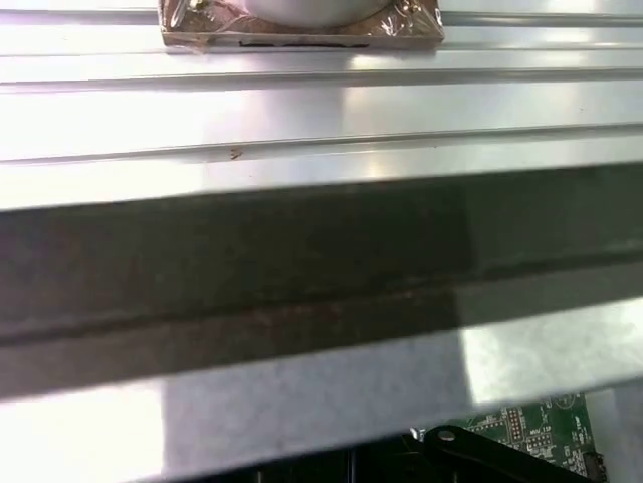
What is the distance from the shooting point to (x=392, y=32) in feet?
0.745

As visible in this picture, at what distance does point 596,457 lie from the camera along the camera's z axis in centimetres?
19.0

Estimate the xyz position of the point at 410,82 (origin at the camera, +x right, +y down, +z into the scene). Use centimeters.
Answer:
(5.4, -9.7, 23.5)

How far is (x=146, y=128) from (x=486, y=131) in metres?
0.194

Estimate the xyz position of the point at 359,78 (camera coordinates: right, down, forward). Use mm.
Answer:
(23, -96, 230)

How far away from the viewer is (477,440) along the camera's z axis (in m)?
0.140

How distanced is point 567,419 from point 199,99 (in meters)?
0.247

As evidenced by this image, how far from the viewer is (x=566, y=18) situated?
269mm

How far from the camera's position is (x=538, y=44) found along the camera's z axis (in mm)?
259

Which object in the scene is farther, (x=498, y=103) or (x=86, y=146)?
(x=498, y=103)

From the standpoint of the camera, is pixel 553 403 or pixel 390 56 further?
pixel 390 56

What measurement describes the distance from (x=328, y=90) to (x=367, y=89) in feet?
0.076

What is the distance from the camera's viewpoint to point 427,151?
0.232 meters

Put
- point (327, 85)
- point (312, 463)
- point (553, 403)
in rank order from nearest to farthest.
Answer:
point (312, 463)
point (553, 403)
point (327, 85)

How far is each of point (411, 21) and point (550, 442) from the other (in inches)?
9.25

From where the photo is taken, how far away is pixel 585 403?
7.74 inches

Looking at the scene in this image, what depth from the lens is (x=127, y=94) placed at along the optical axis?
0.204 metres

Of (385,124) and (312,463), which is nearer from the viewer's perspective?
(312,463)

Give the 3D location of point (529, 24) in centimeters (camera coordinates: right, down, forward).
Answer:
(14.0, -14.7, 26.2)

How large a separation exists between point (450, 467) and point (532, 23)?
0.275 metres

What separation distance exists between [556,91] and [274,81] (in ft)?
0.598

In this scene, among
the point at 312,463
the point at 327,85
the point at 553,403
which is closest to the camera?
the point at 312,463

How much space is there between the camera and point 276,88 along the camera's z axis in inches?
8.65
